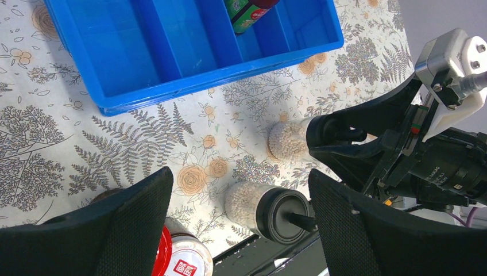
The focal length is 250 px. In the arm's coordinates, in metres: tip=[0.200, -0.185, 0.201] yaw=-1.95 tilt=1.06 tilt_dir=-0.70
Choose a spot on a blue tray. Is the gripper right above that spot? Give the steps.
Blue tray: at (158, 50)
Spot straight below the gripper: (168, 167)
Error right in the image ≈ -0.023 m
Error up in the image ≈ 0.141 m
Image right, in the arm's axes = (cos(yaw), sin(yaw)) = (cos(-1.95), sin(-1.95)) = (-0.370, -0.929)
Image up, in the arm's axes = (-sin(yaw), cos(yaw)) = (0.929, -0.370)
Move = error right · image right + error up · image up = -0.023 · (-0.370, -0.929) + 0.141 · (0.929, -0.370) = (0.139, -0.031) m
Goal = tip + move = (0.200, -0.185) + (0.139, -0.031) = (0.339, -0.216) m
Length of the move = √(0.139² + (-0.031)²) = 0.142 m
Lined up (within 0.02 m)? 0.142 ≥ 0.02, so no
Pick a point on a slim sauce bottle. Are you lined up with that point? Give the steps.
Slim sauce bottle: at (251, 12)
Spot straight below the gripper: (168, 167)
Error right in the image ≈ 0.077 m
Error up in the image ≈ 0.192 m
Image right, in the arm's axes = (cos(yaw), sin(yaw)) = (cos(-1.95), sin(-1.95)) = (-0.370, -0.929)
Image up, in the arm's axes = (-sin(yaw), cos(yaw)) = (0.929, -0.370)
Move = error right · image right + error up · image up = 0.077 · (-0.370, -0.929) + 0.192 · (0.929, -0.370) = (0.150, -0.143) m
Goal = tip + move = (0.200, -0.185) + (0.150, -0.143) = (0.350, -0.328) m
Length of the move = √(0.150² + (-0.143)²) = 0.207 m
Lined up (within 0.02 m)? 0.207 ≥ 0.02, so no
